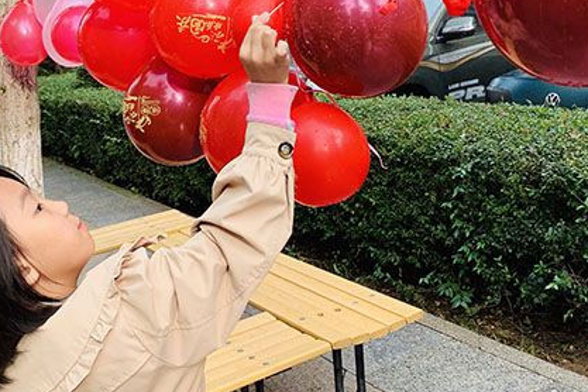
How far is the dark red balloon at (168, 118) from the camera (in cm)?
220.9
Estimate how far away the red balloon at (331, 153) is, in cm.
178.3
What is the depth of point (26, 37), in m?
3.471
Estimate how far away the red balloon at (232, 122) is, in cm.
187.1
